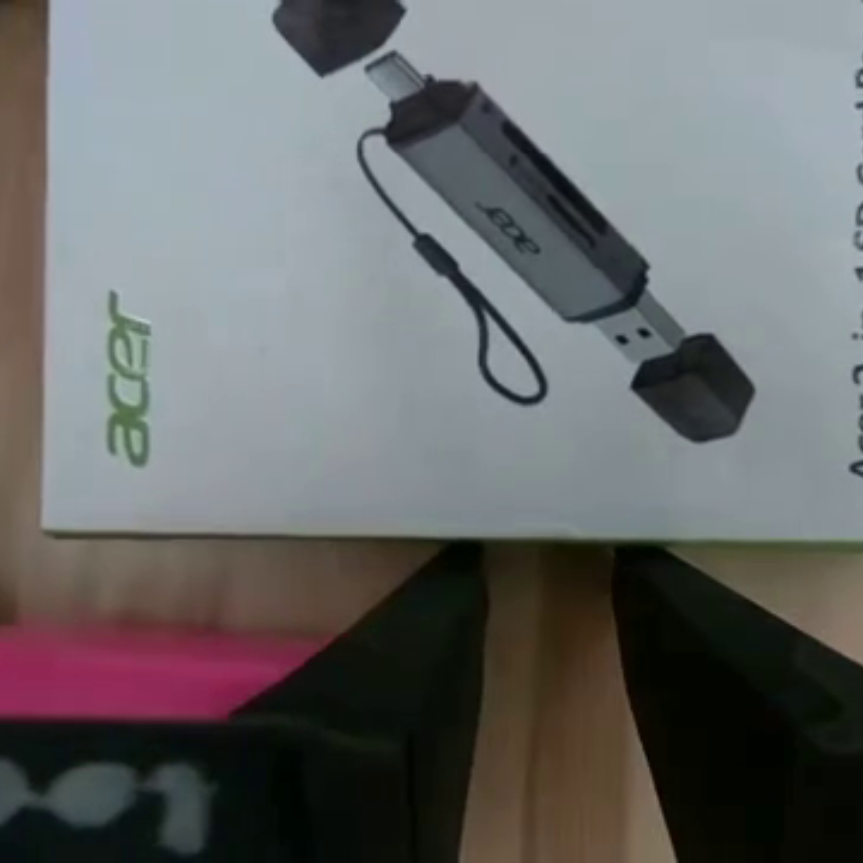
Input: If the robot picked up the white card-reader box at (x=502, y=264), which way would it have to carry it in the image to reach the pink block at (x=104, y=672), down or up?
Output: down
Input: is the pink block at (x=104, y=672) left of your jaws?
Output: Yes.
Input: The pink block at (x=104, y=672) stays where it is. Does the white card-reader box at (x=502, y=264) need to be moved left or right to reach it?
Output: left
